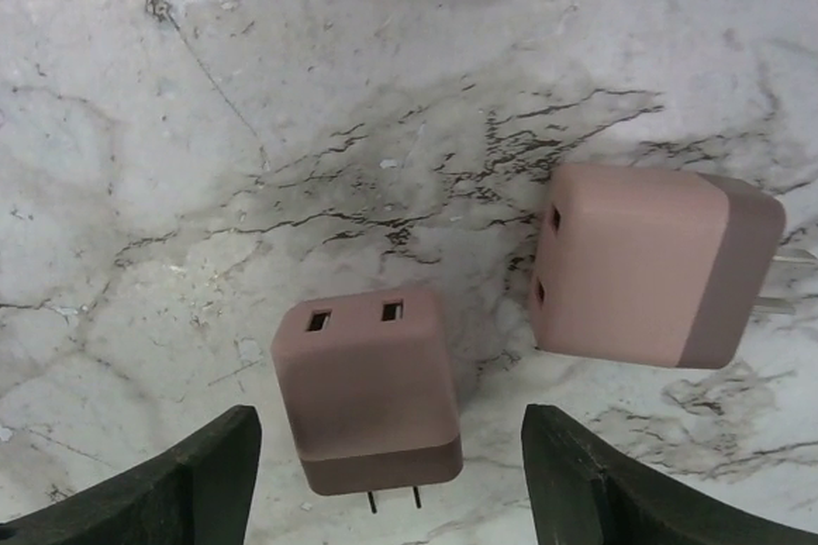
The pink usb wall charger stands 0.028 metres high.
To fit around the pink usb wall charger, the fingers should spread 0.039 metres.
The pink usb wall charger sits 0.140 metres from the camera.
